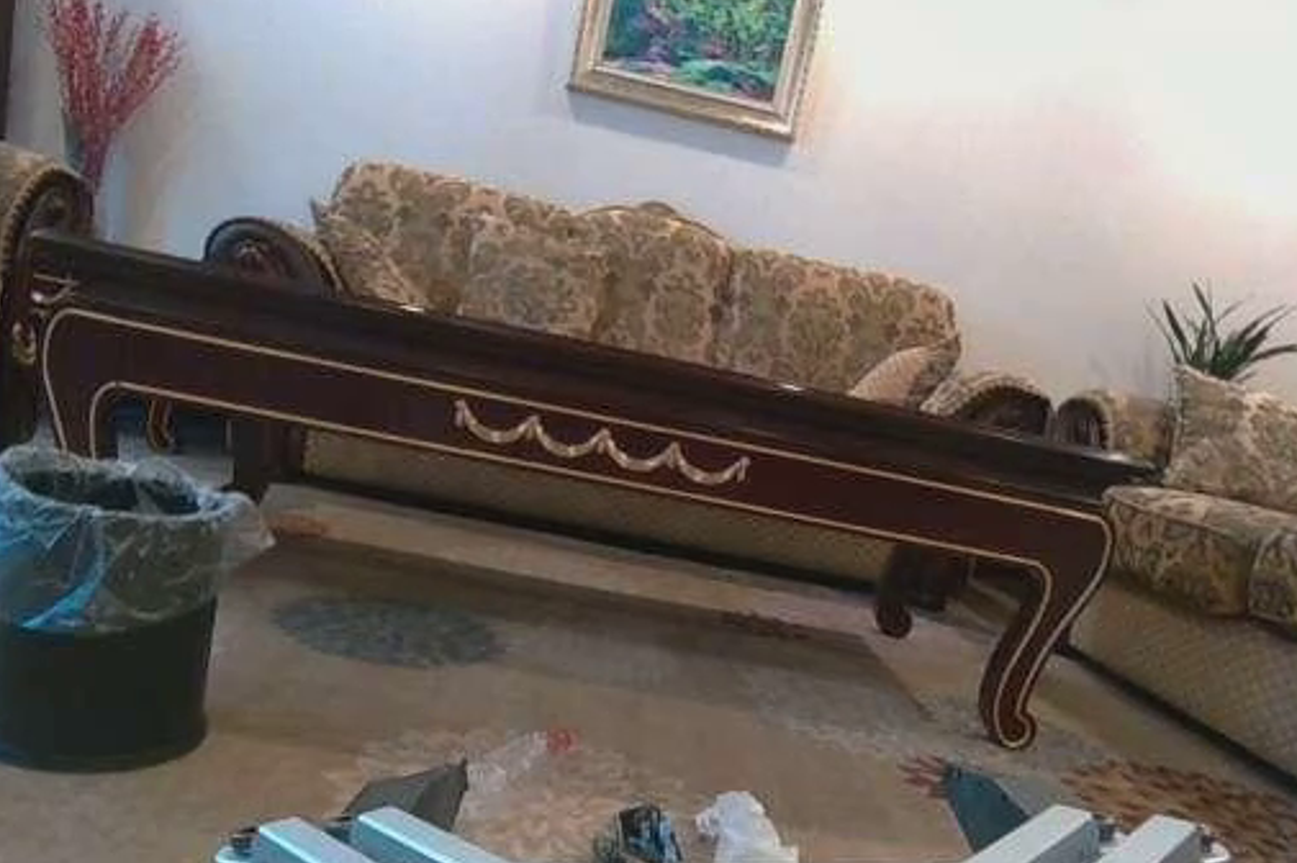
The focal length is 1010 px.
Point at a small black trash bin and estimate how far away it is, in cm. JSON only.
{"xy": [91, 558], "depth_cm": 93.5}
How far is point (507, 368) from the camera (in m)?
1.525
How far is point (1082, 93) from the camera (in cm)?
352.9
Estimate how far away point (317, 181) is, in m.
3.434
